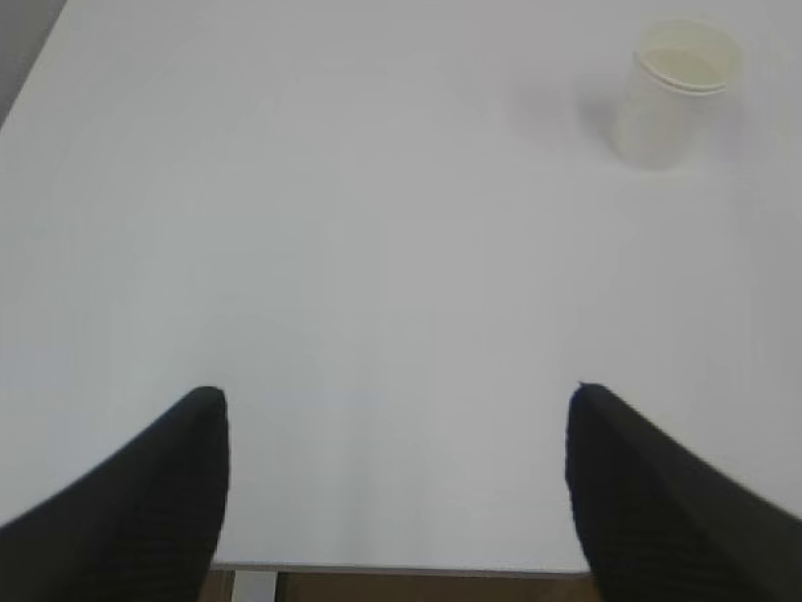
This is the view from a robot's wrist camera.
Along the tool axis, the cup sits beyond the tool tip by 36.8 cm.
Before approaching the cup, the arm must first move 20.1 cm right and 4.1 cm up.
